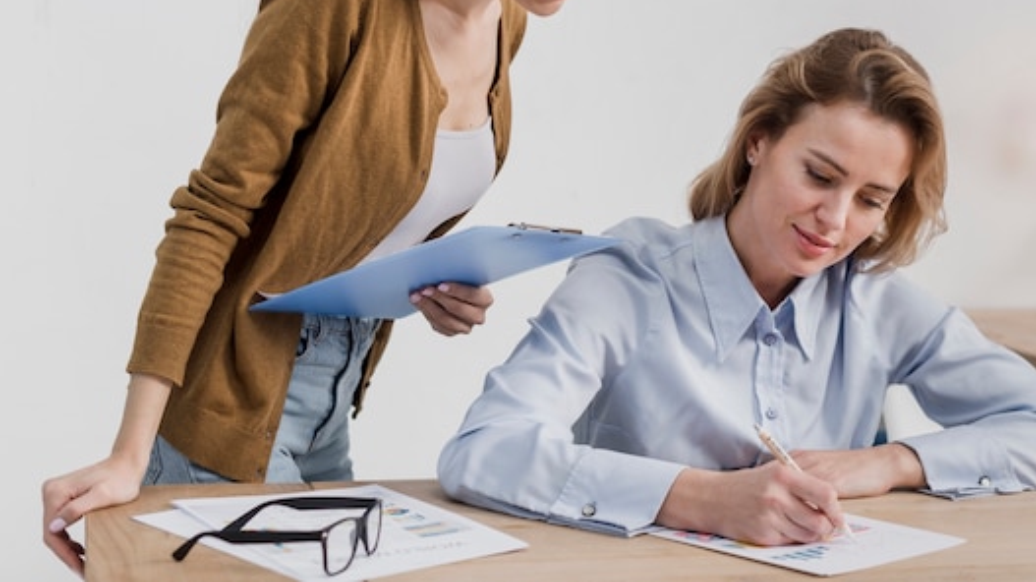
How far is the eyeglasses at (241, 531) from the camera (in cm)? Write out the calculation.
Opposite edges: (185, 540), (379, 546)
Actual size ≈ 14.7 cm
Size in pixels = √((379 - 185)² + (546 - 540)²) = 194 px
Focal length ≈ 1670 px
Depth = focal length · actual size / size in pixels = 1670 · 14.7 / 194 = 126.5 cm
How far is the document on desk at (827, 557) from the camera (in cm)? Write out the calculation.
Opposite edges: (647, 533), (961, 543)
Actual size ≈ 25.5 cm
Size in pixels = √((961 - 647)² + (543 - 533)²) = 314 px
Depth = focal length · actual size / size in pixels = 1670 · 25.5 / 314 = 135.6 cm
